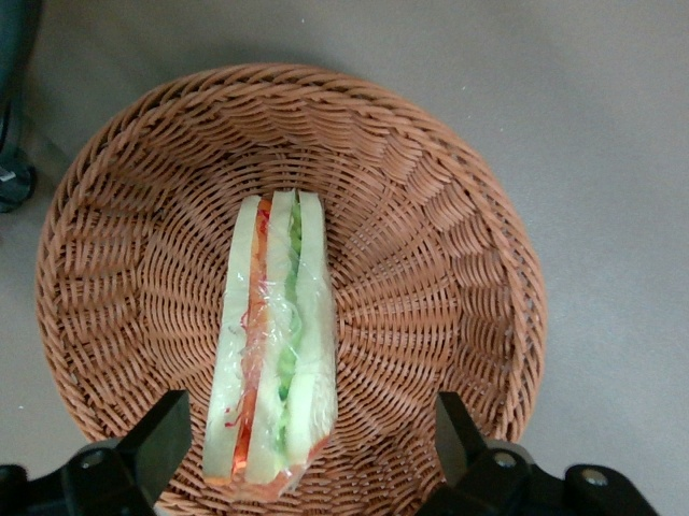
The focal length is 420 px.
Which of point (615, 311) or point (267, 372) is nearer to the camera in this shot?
point (267, 372)

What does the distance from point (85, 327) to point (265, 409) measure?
162mm

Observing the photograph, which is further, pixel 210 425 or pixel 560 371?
pixel 560 371

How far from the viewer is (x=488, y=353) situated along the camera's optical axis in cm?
24.2

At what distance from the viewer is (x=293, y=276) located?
0.21m

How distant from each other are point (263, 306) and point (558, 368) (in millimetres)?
204

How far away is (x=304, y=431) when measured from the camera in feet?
0.56

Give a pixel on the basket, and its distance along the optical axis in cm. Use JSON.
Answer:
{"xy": [452, 269], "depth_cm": 25.7}

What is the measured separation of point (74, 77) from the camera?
269mm

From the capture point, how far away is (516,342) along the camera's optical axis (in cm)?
21.6

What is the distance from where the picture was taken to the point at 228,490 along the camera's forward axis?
0.538 feet

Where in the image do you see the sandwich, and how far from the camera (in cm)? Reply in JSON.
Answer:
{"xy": [275, 344], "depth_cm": 18.7}

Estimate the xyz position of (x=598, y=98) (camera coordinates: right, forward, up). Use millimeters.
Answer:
(144, 238, 95)

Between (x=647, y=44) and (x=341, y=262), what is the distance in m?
0.21

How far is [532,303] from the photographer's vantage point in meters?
0.21

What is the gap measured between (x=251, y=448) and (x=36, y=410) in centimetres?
27.9

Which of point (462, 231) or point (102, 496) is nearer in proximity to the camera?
point (102, 496)

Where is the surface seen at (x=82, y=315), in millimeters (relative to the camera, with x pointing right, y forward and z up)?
(-167, 262, -33)

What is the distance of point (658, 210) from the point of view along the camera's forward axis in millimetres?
248
